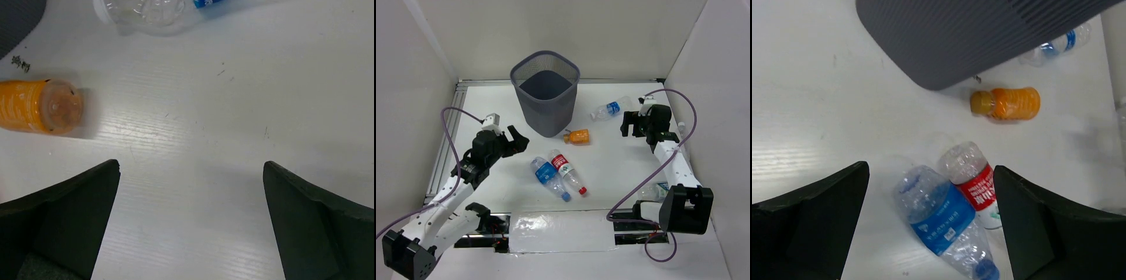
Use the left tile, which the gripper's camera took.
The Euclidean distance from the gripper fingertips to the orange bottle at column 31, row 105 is 194 mm.
